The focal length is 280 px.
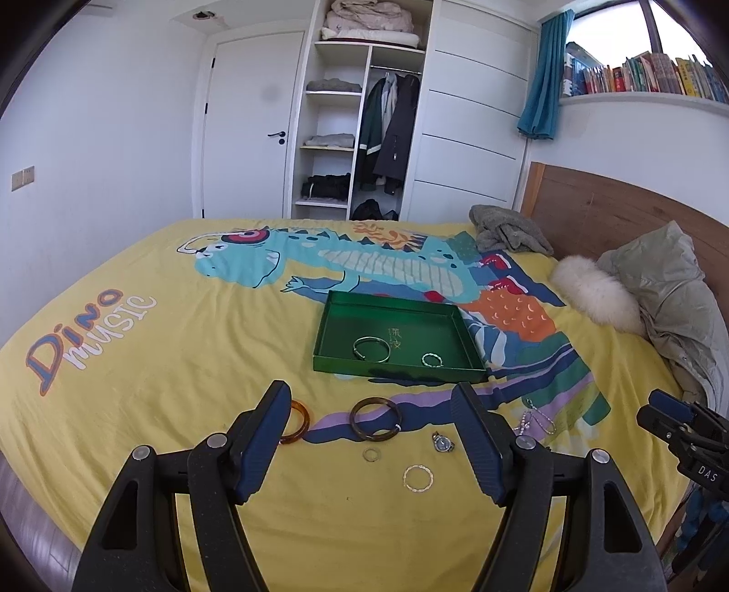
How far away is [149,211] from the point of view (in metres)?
1.559

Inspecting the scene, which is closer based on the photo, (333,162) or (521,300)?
(521,300)

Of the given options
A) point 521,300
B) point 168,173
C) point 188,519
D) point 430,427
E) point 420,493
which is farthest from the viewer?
point 168,173

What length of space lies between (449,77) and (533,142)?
2.164 feet

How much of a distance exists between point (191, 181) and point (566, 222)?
9.397 feet

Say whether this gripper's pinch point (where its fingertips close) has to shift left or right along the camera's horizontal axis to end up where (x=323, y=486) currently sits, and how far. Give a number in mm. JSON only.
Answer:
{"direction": "left", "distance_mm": 59}

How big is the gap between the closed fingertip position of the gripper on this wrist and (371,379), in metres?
0.337

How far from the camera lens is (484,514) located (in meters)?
0.263

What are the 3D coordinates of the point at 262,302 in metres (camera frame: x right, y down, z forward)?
(-0.245, -0.019, 0.601)

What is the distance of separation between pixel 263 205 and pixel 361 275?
1854mm

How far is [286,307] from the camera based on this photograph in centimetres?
59.8

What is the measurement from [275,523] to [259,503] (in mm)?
33

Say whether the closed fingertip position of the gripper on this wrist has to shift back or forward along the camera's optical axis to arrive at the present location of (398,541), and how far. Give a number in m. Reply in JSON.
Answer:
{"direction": "forward", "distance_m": 0.108}

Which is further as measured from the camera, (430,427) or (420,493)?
(430,427)

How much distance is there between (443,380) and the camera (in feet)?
1.550

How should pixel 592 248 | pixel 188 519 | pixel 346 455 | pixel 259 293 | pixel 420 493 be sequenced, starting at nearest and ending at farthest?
pixel 188 519, pixel 420 493, pixel 346 455, pixel 259 293, pixel 592 248

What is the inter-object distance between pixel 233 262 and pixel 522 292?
0.842 meters

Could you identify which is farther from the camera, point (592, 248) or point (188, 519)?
point (592, 248)

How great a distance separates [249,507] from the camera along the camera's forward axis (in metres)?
0.248

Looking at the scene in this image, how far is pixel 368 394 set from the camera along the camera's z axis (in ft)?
1.406

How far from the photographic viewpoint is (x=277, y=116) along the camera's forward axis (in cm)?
178.2

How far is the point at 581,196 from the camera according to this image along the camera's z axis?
897 mm

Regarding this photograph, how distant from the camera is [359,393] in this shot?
42.9 cm

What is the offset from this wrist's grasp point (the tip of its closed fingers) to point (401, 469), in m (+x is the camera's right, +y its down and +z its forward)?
(0.041, 0.175, 0.197)

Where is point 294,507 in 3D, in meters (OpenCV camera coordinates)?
(-0.090, 0.232, 0.262)

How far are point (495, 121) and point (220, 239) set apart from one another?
65.32 inches

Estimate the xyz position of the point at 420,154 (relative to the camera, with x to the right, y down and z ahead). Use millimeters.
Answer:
(297, -934, 1475)
